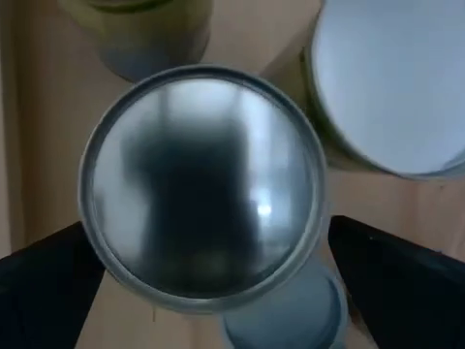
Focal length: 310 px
If the camera had to face the yellow-green labelled can at column 148, row 28 squarely, which way would it rotate, left or right? Format: JSON

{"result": "left"}

If your eyes travel down the frame, which of the pale-topped can at column 411, row 87 or the yellow-green labelled can at column 148, row 28 is the final one they meet? Format: JSON

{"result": "the pale-topped can"}

Rotating the image by a full turn, which half holds the yellow-green labelled can at column 148, row 28, right or left? Format: JSON

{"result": "left"}

Suppose the pale-topped can at column 411, row 87 gets packed so it sits right over the silver-topped can at column 201, row 184. In the photo, does the pale-topped can at column 411, row 87 move left or right? Format: JSON

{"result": "left"}

